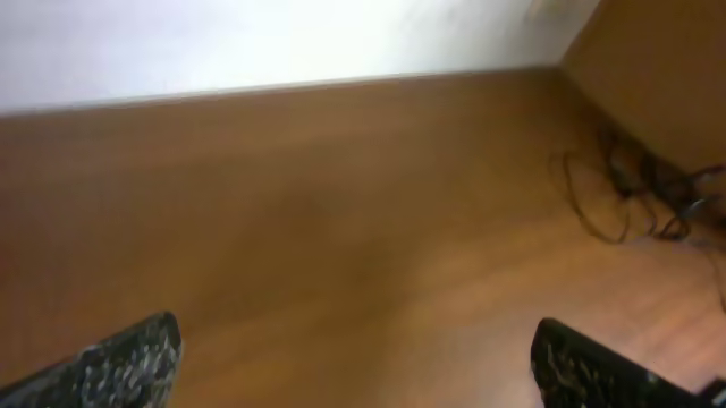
Euclidean distance the brown side panel seen at [670, 68] to the surface at [307, 388] - 991 mm
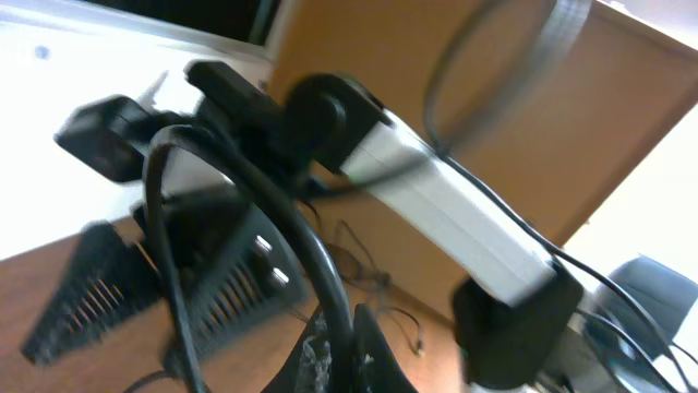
Euclidean distance the surface at [133, 258] to the surface at [221, 97] - 128 mm
